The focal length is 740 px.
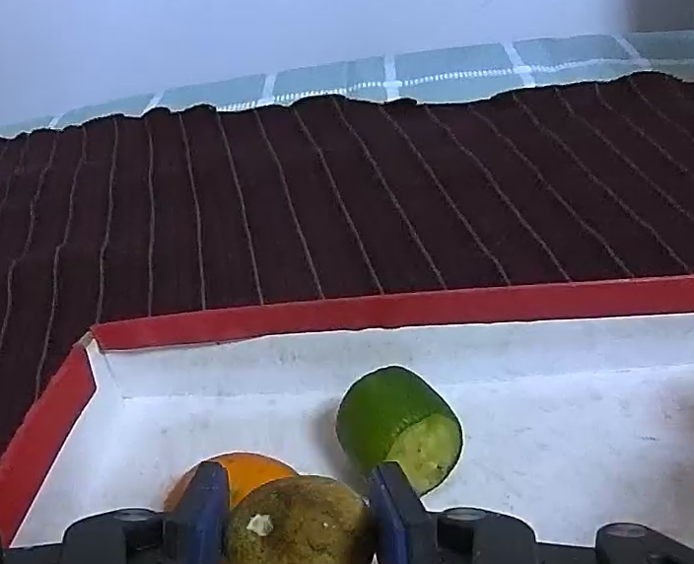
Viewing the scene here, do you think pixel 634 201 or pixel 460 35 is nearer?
pixel 634 201

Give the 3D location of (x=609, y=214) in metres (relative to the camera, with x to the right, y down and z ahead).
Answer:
(0.118, -0.031, 0.316)

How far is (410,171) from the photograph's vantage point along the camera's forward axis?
1.218ft

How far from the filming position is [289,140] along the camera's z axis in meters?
0.419

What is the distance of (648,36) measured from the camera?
0.514 m

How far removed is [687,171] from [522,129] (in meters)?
0.095

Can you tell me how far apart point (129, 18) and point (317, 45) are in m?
0.215

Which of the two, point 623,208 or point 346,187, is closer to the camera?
point 623,208

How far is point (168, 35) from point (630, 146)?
576 millimetres

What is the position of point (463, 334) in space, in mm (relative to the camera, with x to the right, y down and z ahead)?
(37, 17, 231)

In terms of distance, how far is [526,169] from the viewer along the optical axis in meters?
0.358

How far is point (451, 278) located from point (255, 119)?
0.701ft

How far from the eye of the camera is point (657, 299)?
8.71 inches

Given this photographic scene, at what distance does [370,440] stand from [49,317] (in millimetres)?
183

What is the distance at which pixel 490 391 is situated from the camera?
9.25 inches

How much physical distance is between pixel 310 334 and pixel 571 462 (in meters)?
0.091

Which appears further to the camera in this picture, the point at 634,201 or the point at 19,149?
the point at 19,149

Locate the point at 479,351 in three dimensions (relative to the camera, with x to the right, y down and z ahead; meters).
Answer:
(0.043, 0.022, 0.233)

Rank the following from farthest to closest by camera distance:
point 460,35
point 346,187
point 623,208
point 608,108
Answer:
point 460,35 → point 608,108 → point 346,187 → point 623,208

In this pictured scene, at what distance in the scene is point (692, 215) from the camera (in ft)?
1.007

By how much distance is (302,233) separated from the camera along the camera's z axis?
0.337m

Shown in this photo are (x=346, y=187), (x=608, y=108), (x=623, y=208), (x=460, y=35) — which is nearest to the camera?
(x=623, y=208)

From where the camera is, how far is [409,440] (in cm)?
19.5
